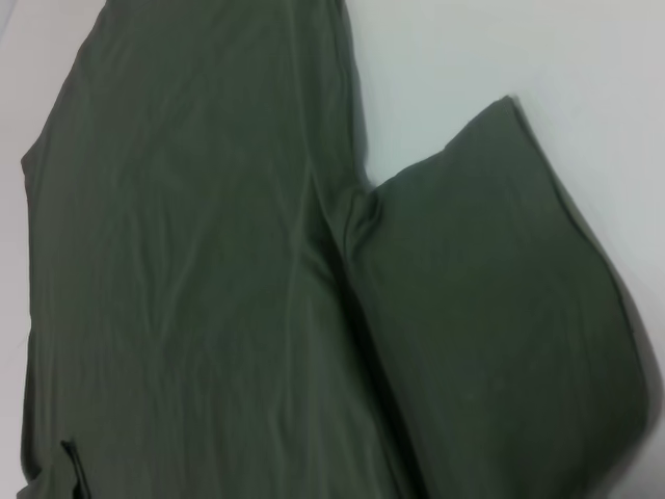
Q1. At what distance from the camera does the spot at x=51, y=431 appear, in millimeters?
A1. 577 mm

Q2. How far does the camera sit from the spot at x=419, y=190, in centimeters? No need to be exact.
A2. 28 cm

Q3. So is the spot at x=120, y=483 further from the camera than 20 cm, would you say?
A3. yep

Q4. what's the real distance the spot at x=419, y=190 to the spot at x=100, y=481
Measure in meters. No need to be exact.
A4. 0.36 m

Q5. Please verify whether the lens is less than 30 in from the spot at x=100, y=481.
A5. yep

